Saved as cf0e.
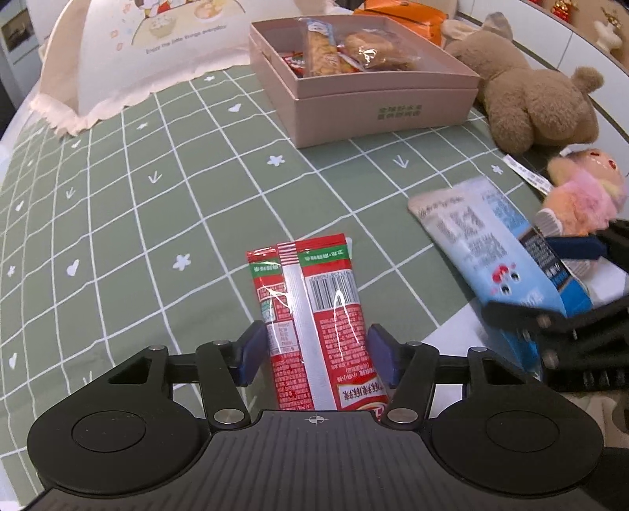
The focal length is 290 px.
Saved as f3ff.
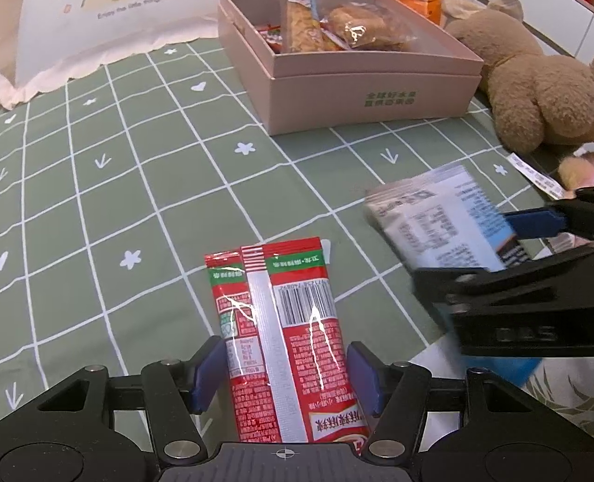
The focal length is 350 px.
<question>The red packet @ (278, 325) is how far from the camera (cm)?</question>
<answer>15.4 cm</answer>
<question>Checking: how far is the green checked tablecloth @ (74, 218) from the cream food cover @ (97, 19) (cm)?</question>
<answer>28.6 cm</answer>
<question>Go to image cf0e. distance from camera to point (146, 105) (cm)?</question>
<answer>28.7 cm</answer>
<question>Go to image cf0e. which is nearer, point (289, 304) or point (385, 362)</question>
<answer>point (385, 362)</answer>
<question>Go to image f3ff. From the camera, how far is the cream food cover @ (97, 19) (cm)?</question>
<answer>30.1 cm</answer>
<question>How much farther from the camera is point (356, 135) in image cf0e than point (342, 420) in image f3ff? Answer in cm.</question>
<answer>11.4 cm</answer>
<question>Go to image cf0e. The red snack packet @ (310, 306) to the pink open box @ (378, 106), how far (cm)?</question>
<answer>18.3 cm</answer>
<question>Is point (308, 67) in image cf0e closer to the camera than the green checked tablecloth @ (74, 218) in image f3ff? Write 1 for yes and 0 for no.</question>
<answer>0</answer>
